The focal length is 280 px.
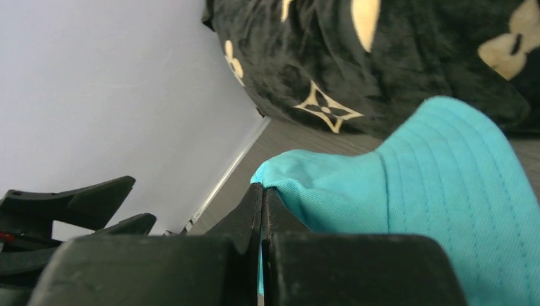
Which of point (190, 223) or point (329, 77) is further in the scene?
point (190, 223)

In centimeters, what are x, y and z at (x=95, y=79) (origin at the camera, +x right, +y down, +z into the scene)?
(-38.9, -16.3, 61.2)

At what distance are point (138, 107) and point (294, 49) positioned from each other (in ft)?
1.436

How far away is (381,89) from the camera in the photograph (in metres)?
0.395

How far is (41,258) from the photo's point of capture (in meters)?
0.206

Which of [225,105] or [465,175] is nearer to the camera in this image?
[465,175]

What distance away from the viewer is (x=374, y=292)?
0.099ft

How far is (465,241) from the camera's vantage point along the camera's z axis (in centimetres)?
12.4

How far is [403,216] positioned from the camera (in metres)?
0.138

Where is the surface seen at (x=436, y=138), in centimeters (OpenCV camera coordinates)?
(9.2, -0.8, 15.5)

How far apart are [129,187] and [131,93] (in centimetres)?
41.2

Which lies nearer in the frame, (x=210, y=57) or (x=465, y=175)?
(x=465, y=175)

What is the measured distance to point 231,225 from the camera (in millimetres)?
88

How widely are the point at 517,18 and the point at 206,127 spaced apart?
2.215ft

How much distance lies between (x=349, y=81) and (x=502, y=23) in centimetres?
18.0

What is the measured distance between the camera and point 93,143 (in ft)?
2.156

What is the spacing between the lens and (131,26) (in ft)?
2.006

